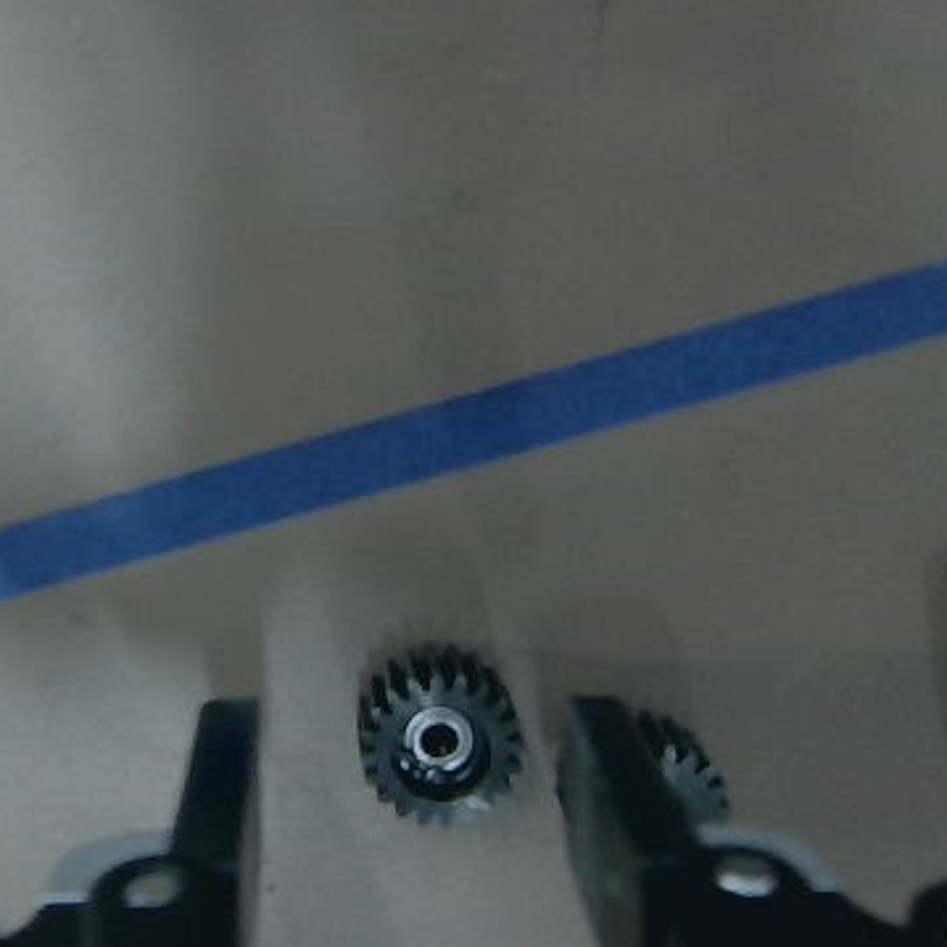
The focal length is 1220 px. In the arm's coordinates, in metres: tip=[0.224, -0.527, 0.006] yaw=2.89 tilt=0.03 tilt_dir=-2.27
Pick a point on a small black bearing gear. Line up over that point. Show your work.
Small black bearing gear: pixel (441, 742)
Spot straight below the gripper: (405, 744)
Error right in the picture ≈ 0.005 m
Error up in the picture ≈ 0.000 m
Picture right, in the arm's axes = (cos(yaw), sin(yaw)) = (cos(2.89), sin(2.89)) = (-0.969, 0.249)
Picture up, in the arm's axes = (-sin(yaw), cos(yaw)) = (-0.249, -0.969)
Move = error right * picture right + error up * picture up = 0.005 * (-0.969, 0.249) + 0.000 * (-0.249, -0.969) = (-0.005, 0.001) m
Goal = tip + move = (0.224, -0.527) + (-0.005, 0.001) = (0.219, -0.526) m
Length of the move = sqrt((-0.005)^2 + 0.001^2) = 0.005 m
Lined up to begin with (within 0.02 m)? 0.005 < 0.02, so yes
